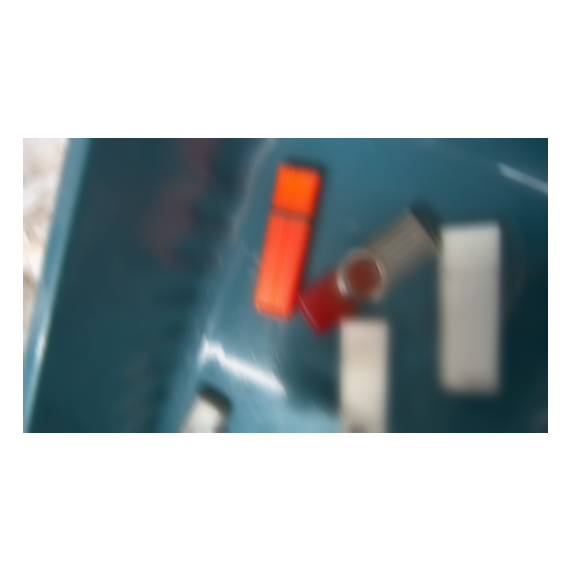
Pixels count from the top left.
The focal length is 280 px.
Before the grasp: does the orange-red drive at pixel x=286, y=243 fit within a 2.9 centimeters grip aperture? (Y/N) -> Y
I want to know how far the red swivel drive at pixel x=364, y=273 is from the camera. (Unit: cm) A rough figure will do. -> 10 centimeters
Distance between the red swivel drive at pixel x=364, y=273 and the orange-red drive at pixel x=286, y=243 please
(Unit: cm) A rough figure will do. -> 3 centimeters
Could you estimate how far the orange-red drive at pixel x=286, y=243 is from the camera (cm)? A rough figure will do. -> 11 centimeters
